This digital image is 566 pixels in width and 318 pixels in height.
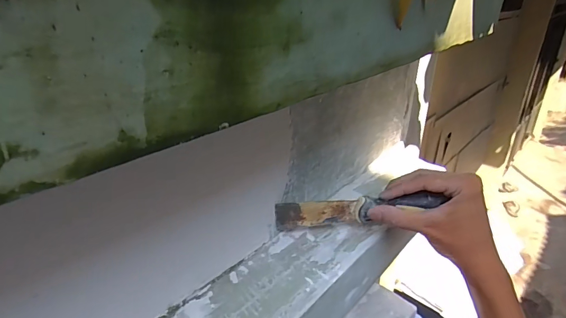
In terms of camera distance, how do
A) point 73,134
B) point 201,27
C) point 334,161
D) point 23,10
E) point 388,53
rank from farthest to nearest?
point 334,161 > point 388,53 > point 201,27 > point 73,134 > point 23,10

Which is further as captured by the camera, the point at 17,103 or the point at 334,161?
the point at 334,161

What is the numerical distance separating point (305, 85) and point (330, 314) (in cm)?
26.5

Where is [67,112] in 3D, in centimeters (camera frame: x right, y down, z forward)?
(-6.6, -1.4, 11.4)

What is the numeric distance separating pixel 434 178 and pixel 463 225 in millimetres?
53

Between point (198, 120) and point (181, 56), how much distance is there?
27 mm

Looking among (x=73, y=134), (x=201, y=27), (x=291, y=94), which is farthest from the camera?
(x=291, y=94)

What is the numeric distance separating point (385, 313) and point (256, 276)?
0.406 metres

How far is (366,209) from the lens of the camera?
39.6cm

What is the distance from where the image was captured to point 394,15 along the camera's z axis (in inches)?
9.76

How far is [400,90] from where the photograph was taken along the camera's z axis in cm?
55.3

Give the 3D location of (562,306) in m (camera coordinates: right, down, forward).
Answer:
(1.553, 0.818, 2.085)

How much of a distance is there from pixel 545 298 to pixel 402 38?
257.2 centimetres

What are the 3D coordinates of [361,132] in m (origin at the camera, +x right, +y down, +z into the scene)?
(0.104, -0.035, 0.499)

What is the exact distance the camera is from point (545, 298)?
7.200 feet

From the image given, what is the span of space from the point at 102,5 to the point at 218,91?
0.181 ft

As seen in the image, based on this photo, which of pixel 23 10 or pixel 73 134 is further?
pixel 73 134

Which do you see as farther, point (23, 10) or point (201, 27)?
point (201, 27)

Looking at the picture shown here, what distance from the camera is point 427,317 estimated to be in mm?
1151

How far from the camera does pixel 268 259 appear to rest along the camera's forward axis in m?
0.382

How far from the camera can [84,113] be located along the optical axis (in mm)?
118

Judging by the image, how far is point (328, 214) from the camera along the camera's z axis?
40.6 cm

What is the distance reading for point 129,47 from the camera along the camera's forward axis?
12.2cm
